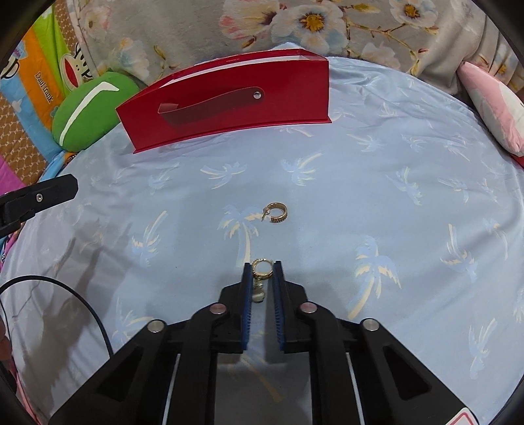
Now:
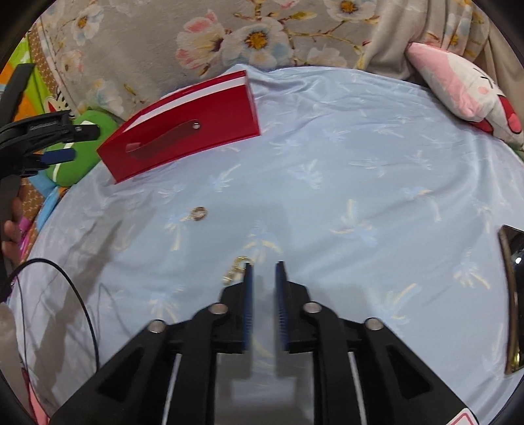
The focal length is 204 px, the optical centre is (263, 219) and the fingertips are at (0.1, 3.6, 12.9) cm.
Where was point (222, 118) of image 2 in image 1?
[291, 92]
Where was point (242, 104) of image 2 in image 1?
[319, 81]
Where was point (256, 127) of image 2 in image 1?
[328, 113]
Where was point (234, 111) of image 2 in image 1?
[308, 88]
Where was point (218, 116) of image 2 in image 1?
[287, 89]
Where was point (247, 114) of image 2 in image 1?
[323, 94]
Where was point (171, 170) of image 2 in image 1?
[217, 144]
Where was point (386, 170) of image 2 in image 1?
[468, 196]
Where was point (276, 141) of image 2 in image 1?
[356, 134]
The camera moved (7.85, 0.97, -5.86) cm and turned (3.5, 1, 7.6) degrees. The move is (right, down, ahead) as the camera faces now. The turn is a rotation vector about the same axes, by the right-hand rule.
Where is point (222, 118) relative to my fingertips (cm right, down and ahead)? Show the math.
Same point in image 1: (291, 92)
Lens distortion: too large to triangulate
Estimated depth ≈ 29.3 cm
Right of the camera ≈ -6.6 cm
Down from the camera ≈ -16.4 cm
From the fingertips = (right, down, depth) - fingertips = (-6.6, -16.4, 29.3) - (0.1, 3.6, 12.9) = (-6.7, -20.0, 16.4) cm
Between the fingers? no
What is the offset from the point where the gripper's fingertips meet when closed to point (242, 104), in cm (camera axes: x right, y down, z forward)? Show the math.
Same point in image 1: (319, 81)
Lens distortion: too large to triangulate
Estimated depth ≈ 27.9 cm
Right of the camera ≈ -3.2 cm
Down from the camera ≈ -18.0 cm
From the fingertips = (right, down, depth) - fingertips = (-3.2, -18.0, 27.9) - (0.1, 3.6, 12.9) = (-3.3, -21.6, 15.0) cm
Between the fingers? no
